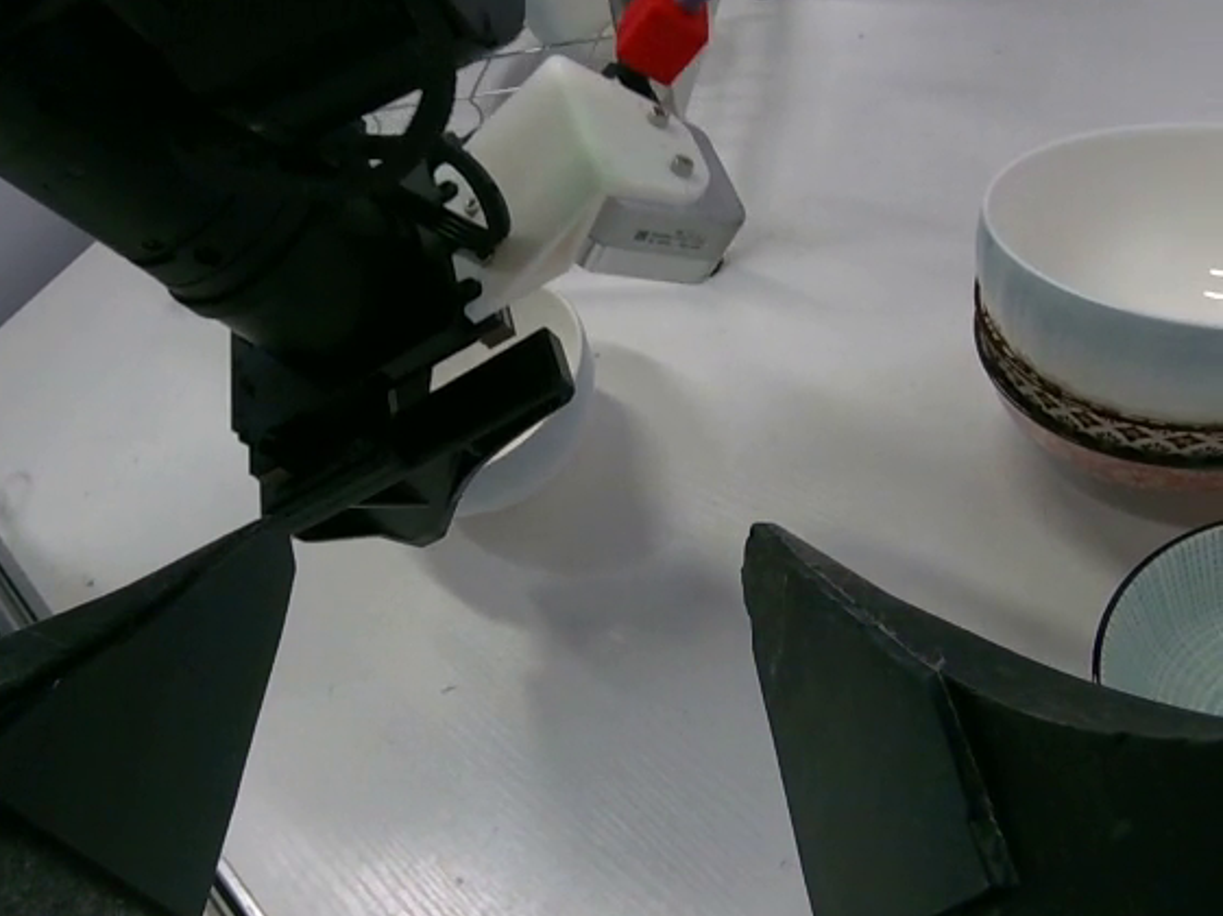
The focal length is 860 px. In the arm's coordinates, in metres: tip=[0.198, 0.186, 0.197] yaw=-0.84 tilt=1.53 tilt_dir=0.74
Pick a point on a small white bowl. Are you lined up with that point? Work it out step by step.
Small white bowl: at (1158, 651)
Going straight down, the gripper lands at: (738, 811)
Error right in the image ≈ 0.131 m
Error up in the image ≈ 0.023 m
Image right, in the arm's axes = (cos(yaw), sin(yaw)) = (cos(-0.84), sin(-0.84)) = (0.667, -0.745)
Image up, in the arm's axes = (-sin(yaw), cos(yaw)) = (0.745, 0.667)
Move = error right × image right + error up × image up = 0.131 × (0.667, -0.745) + 0.023 × (0.745, 0.667) = (0.105, -0.082) m
Target = tip + move = (0.198, 0.186) + (0.105, -0.082) = (0.303, 0.104) m
Distance to move = √(0.105² + (-0.082)²) = 0.133 m
Lined up (within 0.02 m)? 0.133 ≥ 0.02, so no
